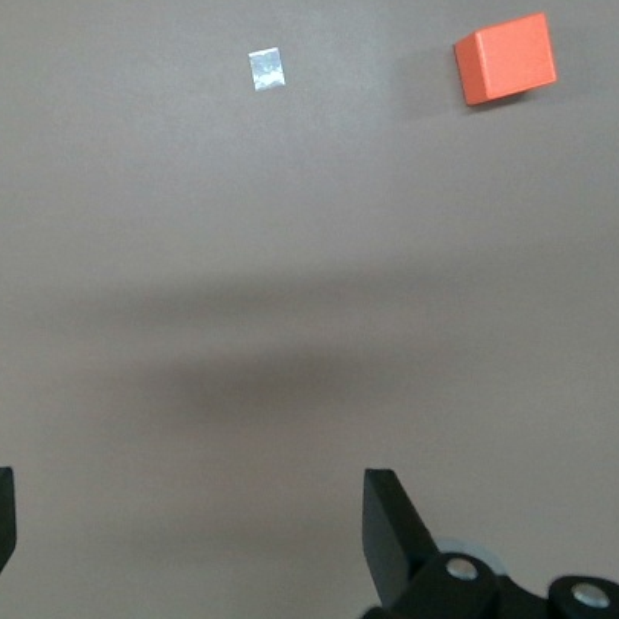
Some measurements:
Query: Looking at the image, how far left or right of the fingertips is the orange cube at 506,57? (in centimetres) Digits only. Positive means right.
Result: +20.7
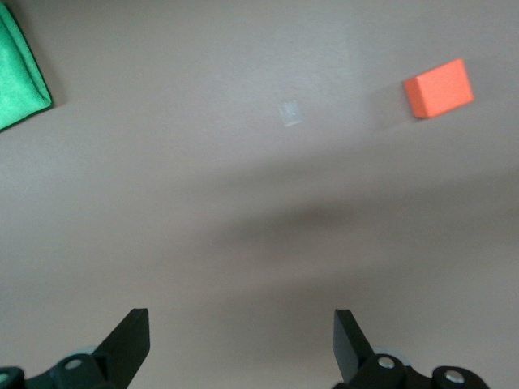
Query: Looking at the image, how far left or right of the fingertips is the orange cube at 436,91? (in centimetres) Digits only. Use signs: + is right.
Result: +20.6
